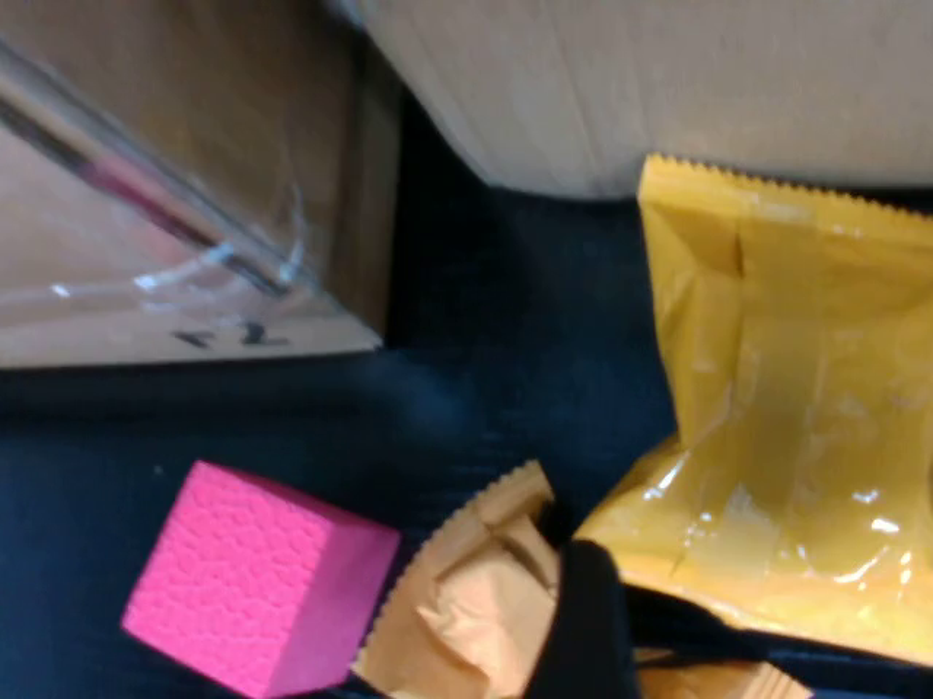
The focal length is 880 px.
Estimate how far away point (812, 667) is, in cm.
19.6
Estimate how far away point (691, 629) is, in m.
0.206
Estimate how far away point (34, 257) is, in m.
0.174
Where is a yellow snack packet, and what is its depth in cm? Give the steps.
Pixel: (771, 437)
Edges: (750, 627), (827, 193)
Apparent size = √((827 - 750)² + (627 - 193)²) = 441 px
True size ≈ 9.4 cm
Distance = focal length × true size / apparent size = 880 × 9.4 / 441 = 18.8 cm
